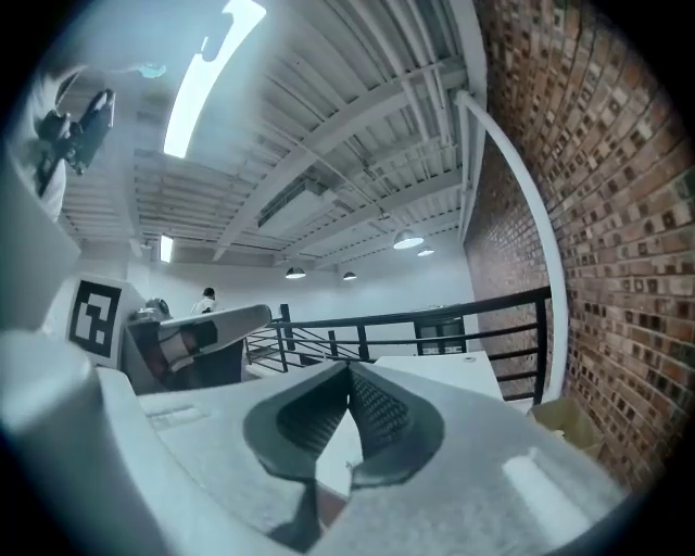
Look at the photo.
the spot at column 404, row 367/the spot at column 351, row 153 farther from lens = the spot at column 351, row 153
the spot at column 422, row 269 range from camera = 20 ft
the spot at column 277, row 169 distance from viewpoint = 6 ft
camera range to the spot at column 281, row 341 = 7 ft
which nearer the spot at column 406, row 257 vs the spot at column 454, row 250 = the spot at column 454, row 250
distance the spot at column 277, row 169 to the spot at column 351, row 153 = 3 ft
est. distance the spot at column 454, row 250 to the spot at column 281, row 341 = 20 ft
